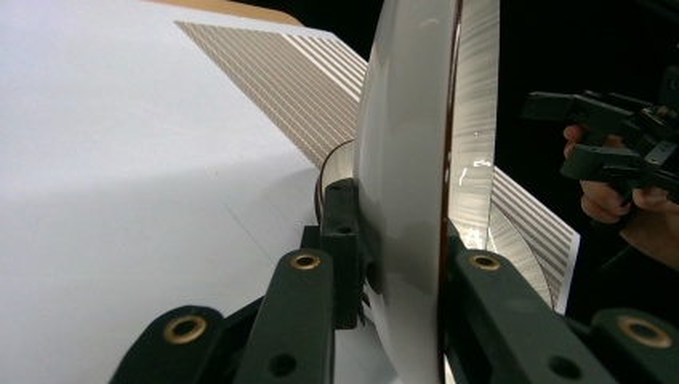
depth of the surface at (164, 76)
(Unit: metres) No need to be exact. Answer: 0.28
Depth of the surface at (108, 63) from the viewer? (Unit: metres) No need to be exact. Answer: 0.26
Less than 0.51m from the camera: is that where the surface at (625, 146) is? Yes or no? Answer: Yes
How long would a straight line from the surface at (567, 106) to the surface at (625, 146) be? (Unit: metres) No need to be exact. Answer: 0.05
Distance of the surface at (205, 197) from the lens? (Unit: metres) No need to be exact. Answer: 0.21
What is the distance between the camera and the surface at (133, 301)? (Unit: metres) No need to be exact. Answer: 0.15
